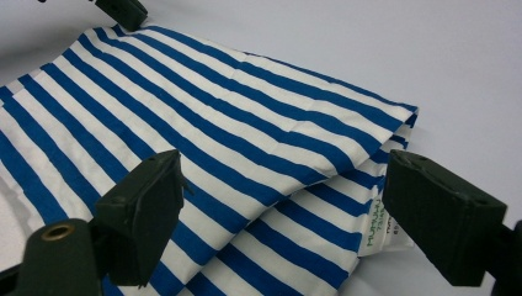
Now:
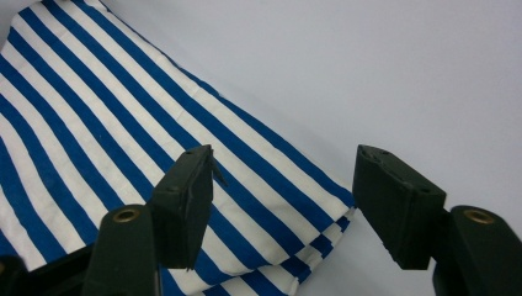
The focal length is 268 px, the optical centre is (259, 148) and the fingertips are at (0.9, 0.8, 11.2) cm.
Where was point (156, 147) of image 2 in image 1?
[215, 99]
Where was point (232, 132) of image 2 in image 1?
[287, 78]
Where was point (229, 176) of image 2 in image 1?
[293, 108]
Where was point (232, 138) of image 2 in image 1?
[288, 82]
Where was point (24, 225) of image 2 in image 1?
[99, 163]
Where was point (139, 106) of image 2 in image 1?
[192, 73]
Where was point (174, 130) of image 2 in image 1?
[229, 85]
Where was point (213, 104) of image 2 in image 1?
[264, 62]
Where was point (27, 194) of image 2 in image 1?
[99, 140]
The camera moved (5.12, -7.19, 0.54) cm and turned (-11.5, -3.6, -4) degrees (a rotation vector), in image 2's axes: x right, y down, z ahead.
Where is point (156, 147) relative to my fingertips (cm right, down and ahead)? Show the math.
In image 1: (215, 99)
Lens distortion: small
Without the rotation = (215, 99) rotated by (11.5, 3.6, 4) degrees = (236, 39)
Disparity in y = 39 − 147 = -108 px
Pixels from centre = 39 − 148 = -109 px
Depth = (focal length × move down − pixels from centre × move ahead) / disparity = (268 × (-7.19) − (-109) × 0.54) / (-108) = (-1926.92 − (-58.86)) / (-108) = -1868.06 / (-108) = 17.3 cm
Right of the camera = (x − centre x) × depth / focal length = (156 − 259) × 17.3 / 268 = -6.6 cm
Down from the camera = (y − centre y) × depth / focal length = (147 − 148) × 17.3 / 268 = -0.1 cm
From the fingertips = (right, down, depth) − fingertips = (-6.6, -0.1, 17.3) − (0.9, 0.8, 11.2) = (-7.5, -0.9, 6.1) cm
Between the fingers? no
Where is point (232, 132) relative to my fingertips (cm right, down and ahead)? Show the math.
In image 1: (287, 78)
Lens distortion: small
Without the rotation = (287, 78) rotated by (11.5, 3.6, 4) degrees = (314, 19)
Disparity in y = 19 − 132 = -113 px
Pixels from centre = 19 − 148 = -129 px
Depth = (focal length × move down − pixels from centre × move ahead) / disparity = (268 × (-7.19) − (-129) × 0.54) / (-113) = (-1926.92 − (-69.66)) / (-113) = -1857.26 / (-113) = 16.4 cm
Right of the camera = (x − centre x) × depth / focal length = (232 − 259) × 16.4 / 268 = -1.7 cm
Down from the camera = (y − centre y) × depth / focal length = (132 − 148) × 16.4 / 268 = -1.0 cm
From the fingertips = (right, down, depth) − fingertips = (-1.7, -1.0, 16.4) − (0.9, 0.8, 11.2) = (-2.6, -1.8, 5.2) cm
Between the fingers? no
